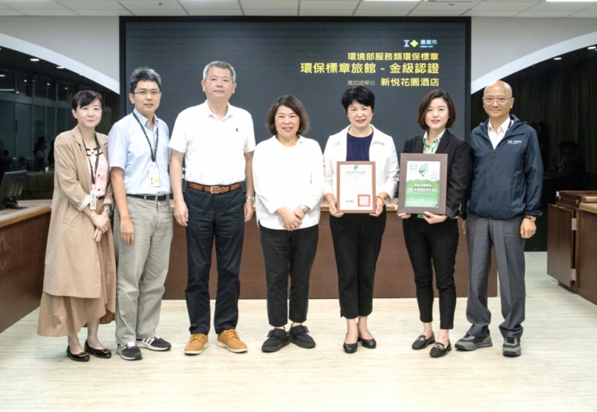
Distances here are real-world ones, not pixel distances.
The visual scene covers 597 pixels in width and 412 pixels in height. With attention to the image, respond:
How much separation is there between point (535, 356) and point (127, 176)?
252cm

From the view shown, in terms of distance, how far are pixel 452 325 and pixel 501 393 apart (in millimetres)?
555

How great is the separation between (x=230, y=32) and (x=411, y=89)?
1.92 meters

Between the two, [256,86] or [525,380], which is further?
[256,86]

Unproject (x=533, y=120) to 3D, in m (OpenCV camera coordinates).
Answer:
(2.68, -0.97, 6.46)

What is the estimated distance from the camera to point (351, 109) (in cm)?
315

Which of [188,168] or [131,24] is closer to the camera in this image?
[188,168]

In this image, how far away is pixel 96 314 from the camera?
10.2ft

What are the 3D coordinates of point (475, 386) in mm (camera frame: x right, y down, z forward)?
(878, 895, 2818)

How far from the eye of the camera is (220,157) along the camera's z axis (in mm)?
3168

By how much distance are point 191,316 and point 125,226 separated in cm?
67

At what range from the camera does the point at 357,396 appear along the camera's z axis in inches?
107

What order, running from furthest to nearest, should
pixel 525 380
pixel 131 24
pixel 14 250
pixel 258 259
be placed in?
pixel 131 24
pixel 258 259
pixel 14 250
pixel 525 380

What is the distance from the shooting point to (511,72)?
6.12 meters

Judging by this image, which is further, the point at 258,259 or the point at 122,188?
the point at 258,259

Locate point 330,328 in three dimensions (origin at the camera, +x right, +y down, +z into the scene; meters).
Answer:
(0.21, 0.82, 3.79)

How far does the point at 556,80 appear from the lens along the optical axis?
6328 mm

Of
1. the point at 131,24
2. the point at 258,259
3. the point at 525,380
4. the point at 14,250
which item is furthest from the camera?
the point at 131,24

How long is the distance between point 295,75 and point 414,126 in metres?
1.32

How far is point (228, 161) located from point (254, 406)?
4.31ft

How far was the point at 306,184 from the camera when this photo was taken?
322 centimetres

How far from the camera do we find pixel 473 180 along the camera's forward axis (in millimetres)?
3293

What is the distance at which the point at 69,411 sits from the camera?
254 centimetres
